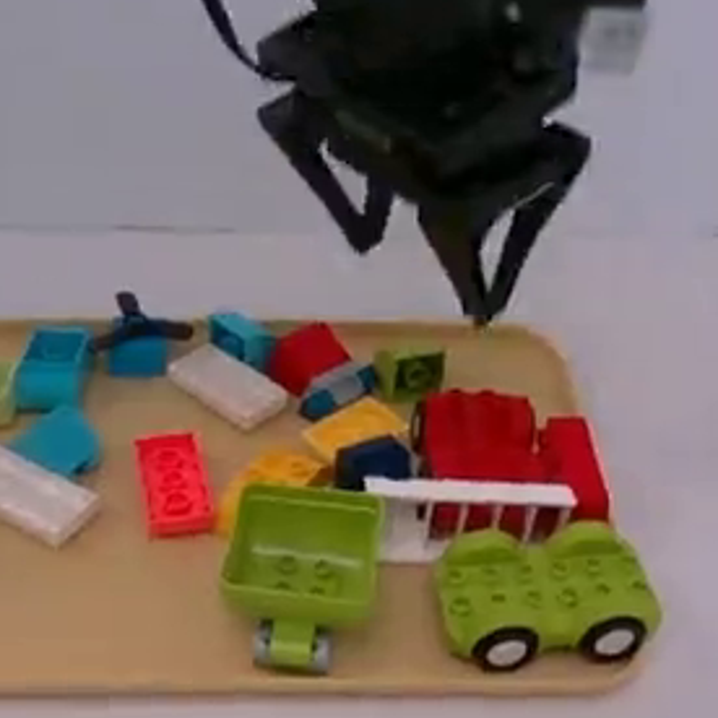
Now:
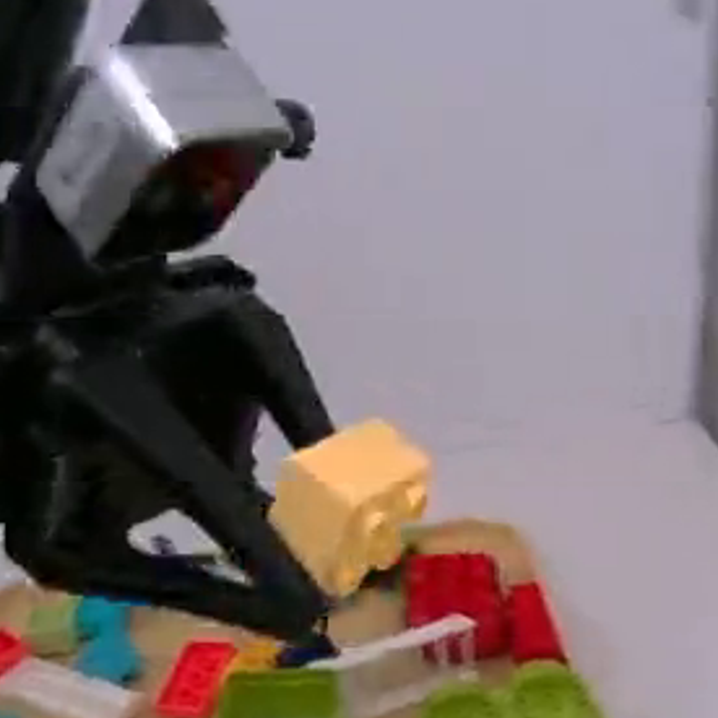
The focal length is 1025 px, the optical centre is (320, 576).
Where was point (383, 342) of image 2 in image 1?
hidden
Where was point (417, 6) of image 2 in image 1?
out of view
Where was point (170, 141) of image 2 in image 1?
out of view
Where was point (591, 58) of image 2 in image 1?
out of view
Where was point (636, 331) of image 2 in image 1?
out of view
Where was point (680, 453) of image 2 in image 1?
out of view
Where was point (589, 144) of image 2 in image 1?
out of view
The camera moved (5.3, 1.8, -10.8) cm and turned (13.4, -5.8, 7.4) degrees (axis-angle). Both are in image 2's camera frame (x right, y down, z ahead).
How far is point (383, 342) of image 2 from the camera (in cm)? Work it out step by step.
Same point in image 1: hidden, so can't triangulate
Estimated depth ≈ 79.3 cm
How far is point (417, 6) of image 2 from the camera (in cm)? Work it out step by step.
Same point in image 1: out of view, so can't triangulate
Estimated depth ≈ 66.6 cm
